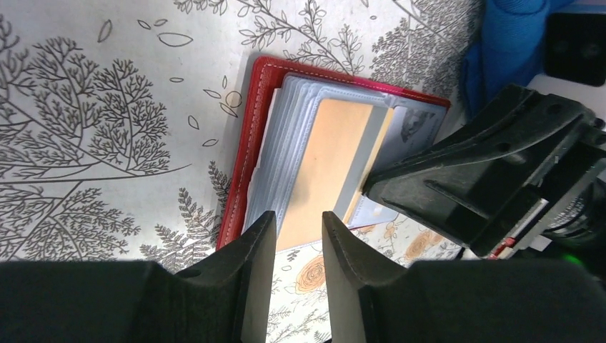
Am I, at my fingertips, closer than 6.3 in to the small red folding card holder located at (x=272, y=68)?
Answer: yes
